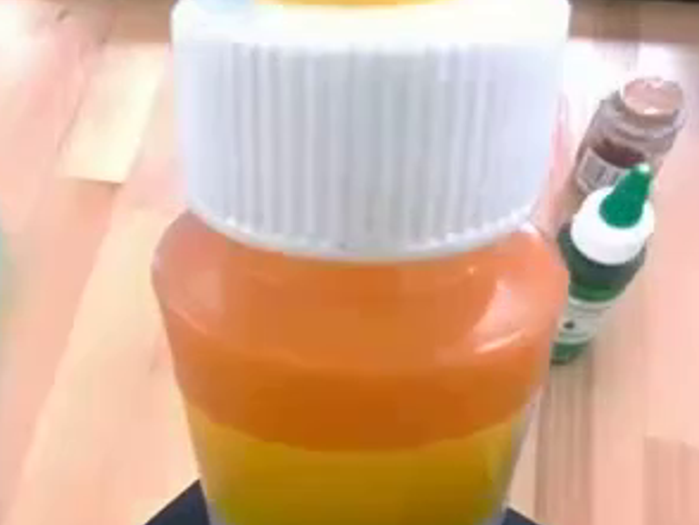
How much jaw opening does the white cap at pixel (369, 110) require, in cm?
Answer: 1.5 centimetres
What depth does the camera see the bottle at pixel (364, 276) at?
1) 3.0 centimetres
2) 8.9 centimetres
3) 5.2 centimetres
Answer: 3)
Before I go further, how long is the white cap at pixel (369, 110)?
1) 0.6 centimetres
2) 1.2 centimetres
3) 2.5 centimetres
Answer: 3)
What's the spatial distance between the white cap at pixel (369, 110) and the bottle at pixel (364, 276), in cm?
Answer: 1.1 centimetres
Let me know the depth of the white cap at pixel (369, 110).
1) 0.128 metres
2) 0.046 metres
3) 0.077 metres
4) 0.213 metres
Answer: 2)
